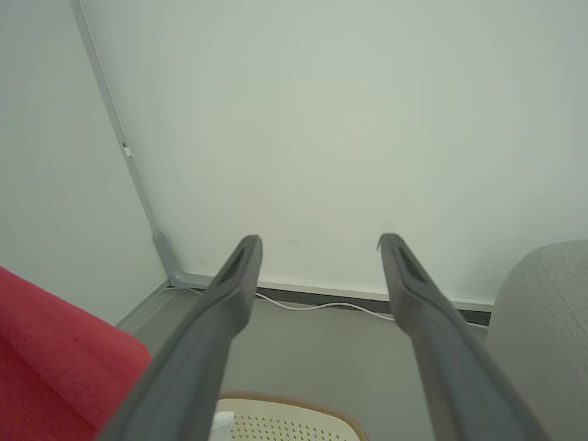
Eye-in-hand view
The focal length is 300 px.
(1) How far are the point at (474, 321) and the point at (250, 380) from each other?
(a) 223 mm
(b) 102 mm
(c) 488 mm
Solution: c
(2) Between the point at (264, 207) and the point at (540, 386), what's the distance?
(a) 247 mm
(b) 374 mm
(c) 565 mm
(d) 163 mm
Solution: c
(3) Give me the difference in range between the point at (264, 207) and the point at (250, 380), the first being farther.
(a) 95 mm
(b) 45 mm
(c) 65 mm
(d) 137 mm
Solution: a
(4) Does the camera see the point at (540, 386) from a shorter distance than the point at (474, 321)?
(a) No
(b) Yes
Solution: b
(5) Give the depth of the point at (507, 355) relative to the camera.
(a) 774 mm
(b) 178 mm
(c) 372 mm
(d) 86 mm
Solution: c
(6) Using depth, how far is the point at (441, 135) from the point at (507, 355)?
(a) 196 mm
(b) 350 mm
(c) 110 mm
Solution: b
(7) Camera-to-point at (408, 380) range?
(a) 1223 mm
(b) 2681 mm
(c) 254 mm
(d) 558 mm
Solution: d
